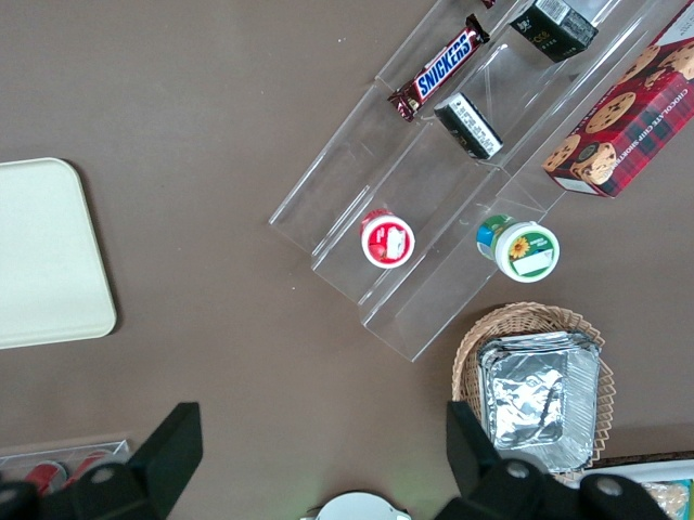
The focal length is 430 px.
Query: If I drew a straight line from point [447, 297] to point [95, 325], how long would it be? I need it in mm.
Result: about 486 millimeters
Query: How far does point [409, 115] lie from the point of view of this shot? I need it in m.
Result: about 0.483 meters
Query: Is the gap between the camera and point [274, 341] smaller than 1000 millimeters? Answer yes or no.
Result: yes
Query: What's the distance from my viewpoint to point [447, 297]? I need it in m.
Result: about 0.561 meters
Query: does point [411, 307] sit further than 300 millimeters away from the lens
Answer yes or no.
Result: yes
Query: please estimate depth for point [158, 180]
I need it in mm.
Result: about 564 millimeters
